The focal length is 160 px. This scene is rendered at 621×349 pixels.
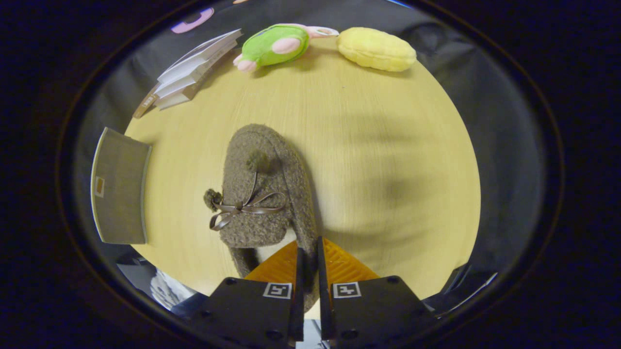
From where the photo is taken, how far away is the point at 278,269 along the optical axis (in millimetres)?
92

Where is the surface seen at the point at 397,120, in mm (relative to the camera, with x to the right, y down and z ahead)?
(129, -109, 209)

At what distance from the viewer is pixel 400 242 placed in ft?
0.559

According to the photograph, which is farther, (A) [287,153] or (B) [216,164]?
(B) [216,164]

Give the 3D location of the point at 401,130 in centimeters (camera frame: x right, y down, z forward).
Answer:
(13.1, -8.7, 20.4)

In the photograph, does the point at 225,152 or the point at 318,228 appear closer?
the point at 318,228

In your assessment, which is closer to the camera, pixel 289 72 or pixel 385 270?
pixel 385 270

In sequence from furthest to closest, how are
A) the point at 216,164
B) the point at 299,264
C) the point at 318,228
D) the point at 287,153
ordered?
the point at 216,164 → the point at 318,228 → the point at 287,153 → the point at 299,264

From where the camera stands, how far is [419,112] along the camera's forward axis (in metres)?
0.210

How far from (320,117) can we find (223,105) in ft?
0.647

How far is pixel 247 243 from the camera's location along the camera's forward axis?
0.382 feet

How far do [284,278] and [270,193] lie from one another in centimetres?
8.2

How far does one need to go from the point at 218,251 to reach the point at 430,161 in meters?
0.347

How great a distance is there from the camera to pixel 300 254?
0.379 feet

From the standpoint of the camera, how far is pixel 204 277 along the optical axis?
164 millimetres

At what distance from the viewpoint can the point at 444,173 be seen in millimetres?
185

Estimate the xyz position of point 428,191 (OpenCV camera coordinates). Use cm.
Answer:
(15.8, 1.8, 18.2)

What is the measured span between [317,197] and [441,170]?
0.638 ft

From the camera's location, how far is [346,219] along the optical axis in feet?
0.600

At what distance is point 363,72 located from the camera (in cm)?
23.8

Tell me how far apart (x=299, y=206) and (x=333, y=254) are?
0.058 meters

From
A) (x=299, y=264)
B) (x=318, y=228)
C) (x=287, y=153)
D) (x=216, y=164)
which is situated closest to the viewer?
(x=299, y=264)

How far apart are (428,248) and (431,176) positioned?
0.393ft
